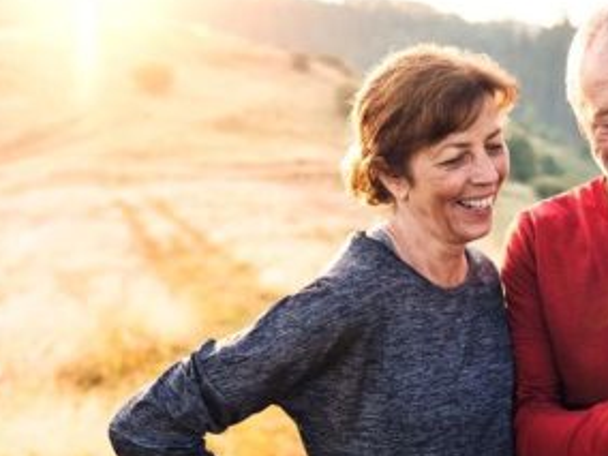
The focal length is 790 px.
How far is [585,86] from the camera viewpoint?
2.37m

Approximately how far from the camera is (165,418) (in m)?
2.31

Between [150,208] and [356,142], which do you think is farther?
[150,208]

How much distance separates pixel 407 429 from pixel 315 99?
5920 centimetres

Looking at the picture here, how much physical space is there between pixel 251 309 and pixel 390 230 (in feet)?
36.8

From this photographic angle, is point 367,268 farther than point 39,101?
No

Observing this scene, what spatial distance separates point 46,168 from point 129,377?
32.4 meters

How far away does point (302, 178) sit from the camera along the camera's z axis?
3405 cm

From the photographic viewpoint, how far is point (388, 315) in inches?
90.0

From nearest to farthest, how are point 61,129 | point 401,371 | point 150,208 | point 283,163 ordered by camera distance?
point 401,371
point 150,208
point 283,163
point 61,129

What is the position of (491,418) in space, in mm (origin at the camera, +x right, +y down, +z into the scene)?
(580, 592, 2387)

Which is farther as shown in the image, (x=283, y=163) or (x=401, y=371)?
(x=283, y=163)

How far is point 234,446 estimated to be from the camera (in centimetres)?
803

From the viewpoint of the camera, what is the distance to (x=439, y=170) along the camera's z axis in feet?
7.68

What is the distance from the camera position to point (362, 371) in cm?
233

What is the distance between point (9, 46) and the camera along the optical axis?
73006 millimetres

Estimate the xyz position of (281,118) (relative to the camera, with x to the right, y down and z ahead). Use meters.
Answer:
(-1.31, -7.31, 53.44)

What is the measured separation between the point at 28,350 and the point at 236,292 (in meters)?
3.96

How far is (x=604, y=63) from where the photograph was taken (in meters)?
2.30

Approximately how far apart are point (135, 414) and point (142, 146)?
45133 mm

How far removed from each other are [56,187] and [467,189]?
1393 inches

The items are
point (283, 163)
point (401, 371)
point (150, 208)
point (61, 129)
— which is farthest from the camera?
point (61, 129)

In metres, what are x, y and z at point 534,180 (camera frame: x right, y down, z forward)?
(12.75, -2.61, 42.11)
